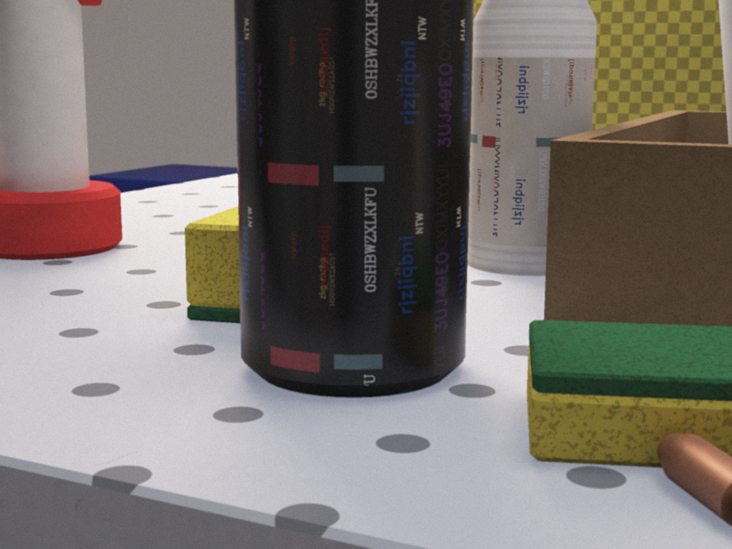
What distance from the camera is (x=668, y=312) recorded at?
422 mm

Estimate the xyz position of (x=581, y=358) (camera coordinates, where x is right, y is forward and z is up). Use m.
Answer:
(0.060, 0.296, -0.023)

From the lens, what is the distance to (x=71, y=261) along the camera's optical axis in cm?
57.2

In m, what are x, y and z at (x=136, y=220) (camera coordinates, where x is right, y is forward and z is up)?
(-0.154, 0.717, 0.036)

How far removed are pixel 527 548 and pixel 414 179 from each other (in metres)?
0.13

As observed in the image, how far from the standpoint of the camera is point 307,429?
31.4 centimetres

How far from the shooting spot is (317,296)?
33.2cm

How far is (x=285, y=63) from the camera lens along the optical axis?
12.66 inches

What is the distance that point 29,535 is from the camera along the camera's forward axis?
0.952 feet

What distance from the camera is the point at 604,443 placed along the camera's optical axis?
11.17 inches

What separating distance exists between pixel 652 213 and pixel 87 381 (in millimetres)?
222

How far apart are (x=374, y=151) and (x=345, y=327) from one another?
0.06 m

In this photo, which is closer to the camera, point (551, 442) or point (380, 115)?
point (551, 442)

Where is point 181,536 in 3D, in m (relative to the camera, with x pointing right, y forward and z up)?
(-0.046, 0.266, -0.065)

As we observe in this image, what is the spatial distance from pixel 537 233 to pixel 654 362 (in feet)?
0.80

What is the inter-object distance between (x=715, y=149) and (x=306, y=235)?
17.2 centimetres

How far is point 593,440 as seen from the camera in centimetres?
28.4

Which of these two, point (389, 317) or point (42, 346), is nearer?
point (389, 317)

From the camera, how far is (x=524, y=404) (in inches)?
13.25

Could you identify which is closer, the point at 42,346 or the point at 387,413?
the point at 387,413

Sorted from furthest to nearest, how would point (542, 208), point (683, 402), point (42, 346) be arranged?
point (542, 208), point (42, 346), point (683, 402)

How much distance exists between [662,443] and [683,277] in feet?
0.51

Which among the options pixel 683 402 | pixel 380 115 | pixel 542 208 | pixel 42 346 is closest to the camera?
pixel 683 402
